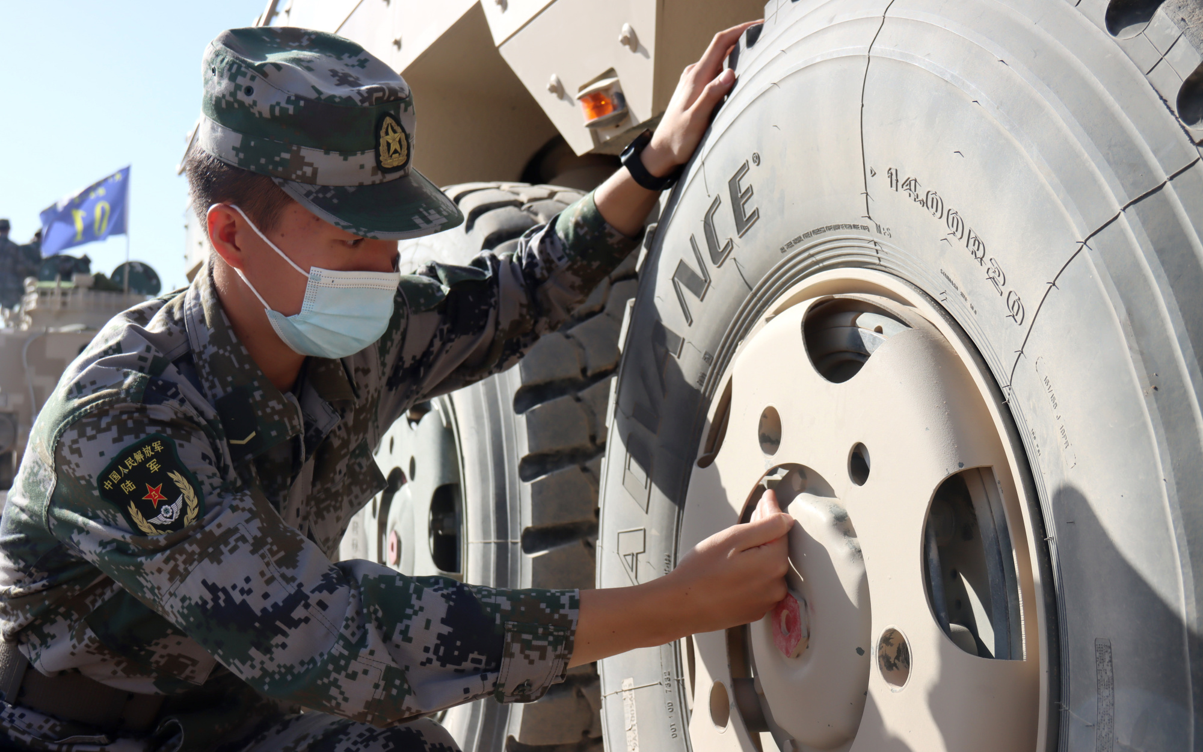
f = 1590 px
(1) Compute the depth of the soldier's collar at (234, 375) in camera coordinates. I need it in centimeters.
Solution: 145.7 centimeters
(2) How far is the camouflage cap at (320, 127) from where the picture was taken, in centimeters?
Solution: 141.6 centimeters
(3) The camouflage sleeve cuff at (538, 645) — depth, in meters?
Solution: 1.290 meters
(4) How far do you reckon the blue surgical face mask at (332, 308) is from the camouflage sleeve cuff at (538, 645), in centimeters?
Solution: 37.7 centimeters
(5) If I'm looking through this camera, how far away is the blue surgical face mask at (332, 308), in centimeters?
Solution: 144.9 centimeters
